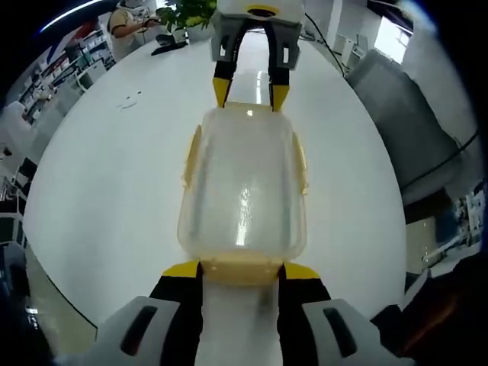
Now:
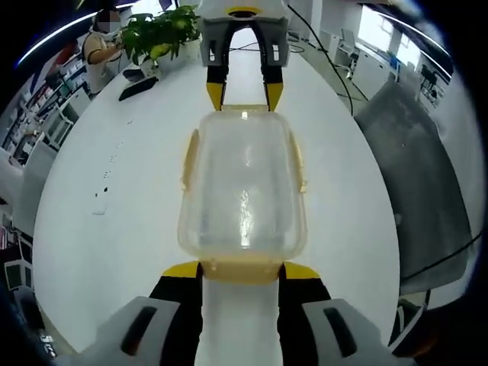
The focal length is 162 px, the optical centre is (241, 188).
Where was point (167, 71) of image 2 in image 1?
[195, 40]
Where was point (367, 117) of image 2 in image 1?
[353, 78]
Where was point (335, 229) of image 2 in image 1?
[323, 117]
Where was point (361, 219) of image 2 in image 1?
[346, 121]
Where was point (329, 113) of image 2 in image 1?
[322, 71]
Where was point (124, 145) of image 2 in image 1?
[159, 72]
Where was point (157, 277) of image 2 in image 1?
[171, 130]
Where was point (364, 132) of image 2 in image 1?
[350, 87]
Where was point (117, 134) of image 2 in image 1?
[152, 69]
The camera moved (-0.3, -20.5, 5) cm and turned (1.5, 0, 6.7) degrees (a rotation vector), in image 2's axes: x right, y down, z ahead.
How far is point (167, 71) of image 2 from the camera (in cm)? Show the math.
Same point in image 1: (195, 40)
Lens distortion: too large to triangulate
Depth by eye ≈ 49.1 cm
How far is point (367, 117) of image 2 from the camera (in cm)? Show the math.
Same point in image 1: (353, 78)
Lens distortion: too large to triangulate
Depth by eye ≈ 28.6 cm
